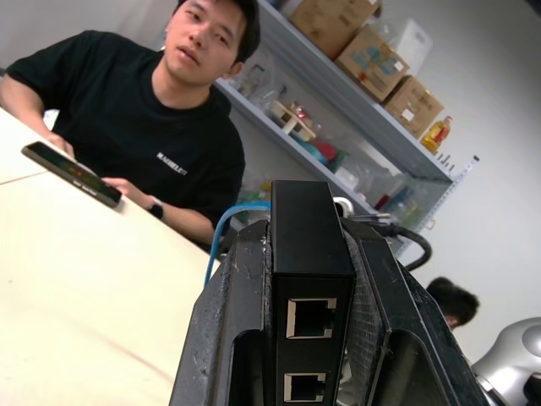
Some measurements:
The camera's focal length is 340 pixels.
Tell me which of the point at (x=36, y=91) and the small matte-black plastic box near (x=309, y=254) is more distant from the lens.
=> The point at (x=36, y=91).
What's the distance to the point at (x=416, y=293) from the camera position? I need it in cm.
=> Roughly 6.7 centimetres.
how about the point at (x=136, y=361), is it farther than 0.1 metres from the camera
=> Yes.
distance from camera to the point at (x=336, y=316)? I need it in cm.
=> Roughly 7.4 centimetres.
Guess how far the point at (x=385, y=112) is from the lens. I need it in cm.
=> Roughly 139.6 centimetres.
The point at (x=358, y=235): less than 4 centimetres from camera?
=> No.
